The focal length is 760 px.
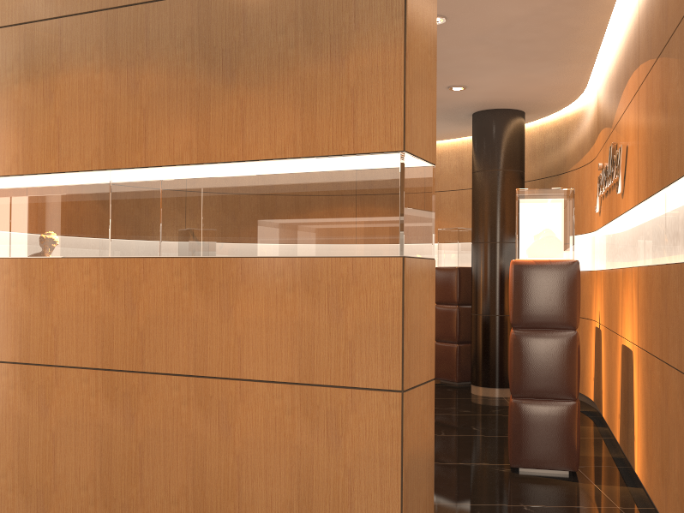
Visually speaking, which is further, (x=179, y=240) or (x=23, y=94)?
(x=23, y=94)

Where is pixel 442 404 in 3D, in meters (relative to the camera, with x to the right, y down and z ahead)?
(1.08, 1.59, 8.14)

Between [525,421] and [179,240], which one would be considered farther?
[525,421]

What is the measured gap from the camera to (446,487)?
493cm

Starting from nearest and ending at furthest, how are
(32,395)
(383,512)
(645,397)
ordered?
1. (383,512)
2. (32,395)
3. (645,397)

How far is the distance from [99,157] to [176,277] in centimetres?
71

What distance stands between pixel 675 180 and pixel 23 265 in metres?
3.21

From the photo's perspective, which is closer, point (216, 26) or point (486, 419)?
point (216, 26)

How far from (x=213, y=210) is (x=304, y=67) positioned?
719 mm

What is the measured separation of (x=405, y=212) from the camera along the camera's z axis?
2921 millimetres

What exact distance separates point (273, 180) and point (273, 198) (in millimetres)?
75

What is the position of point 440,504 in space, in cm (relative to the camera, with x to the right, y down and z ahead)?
(59, 149, 456)

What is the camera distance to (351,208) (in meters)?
3.00

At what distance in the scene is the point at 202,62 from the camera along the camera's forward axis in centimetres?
330

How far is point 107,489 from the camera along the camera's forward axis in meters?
3.45

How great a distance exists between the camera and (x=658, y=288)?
4.17m

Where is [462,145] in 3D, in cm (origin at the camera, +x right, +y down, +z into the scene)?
(169, -157, 1071)

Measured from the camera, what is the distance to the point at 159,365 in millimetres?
3351

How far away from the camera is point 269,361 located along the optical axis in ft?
10.3

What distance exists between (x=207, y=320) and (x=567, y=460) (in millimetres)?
3118

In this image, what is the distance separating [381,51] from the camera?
9.72ft

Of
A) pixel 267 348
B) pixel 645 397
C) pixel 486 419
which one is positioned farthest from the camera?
pixel 486 419

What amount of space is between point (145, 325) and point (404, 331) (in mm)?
1217
